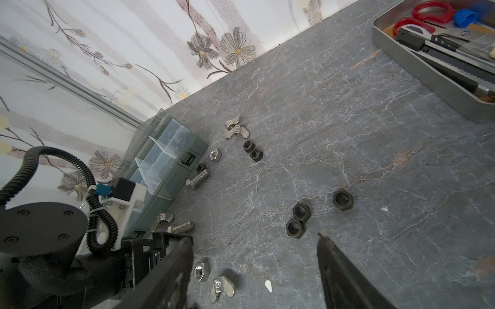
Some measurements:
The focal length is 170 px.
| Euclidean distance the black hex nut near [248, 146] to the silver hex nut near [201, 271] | 0.214m |
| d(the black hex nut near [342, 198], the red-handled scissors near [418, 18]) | 0.279m |
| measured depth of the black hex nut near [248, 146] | 0.345m |
